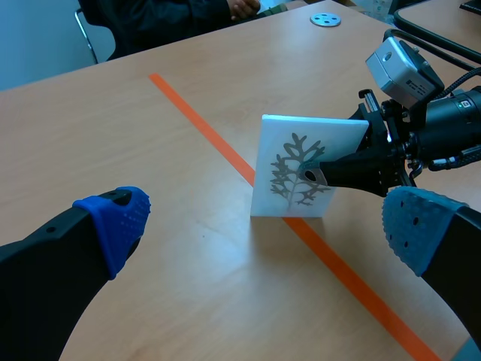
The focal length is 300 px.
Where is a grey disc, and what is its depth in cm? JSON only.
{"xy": [325, 19], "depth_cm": 69.0}
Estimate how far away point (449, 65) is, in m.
0.591
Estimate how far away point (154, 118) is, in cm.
45.8
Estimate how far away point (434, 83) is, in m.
0.198
